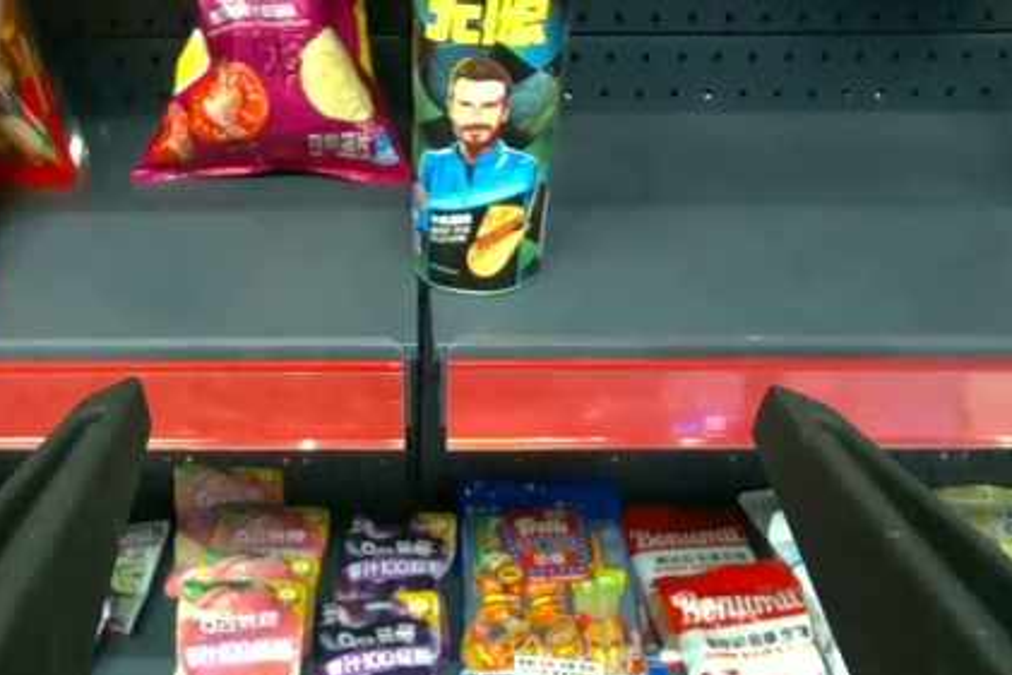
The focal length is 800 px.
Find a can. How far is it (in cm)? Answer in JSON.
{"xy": [486, 39], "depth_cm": 30.8}
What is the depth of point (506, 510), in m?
0.757
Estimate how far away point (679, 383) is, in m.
0.339
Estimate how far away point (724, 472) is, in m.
0.799
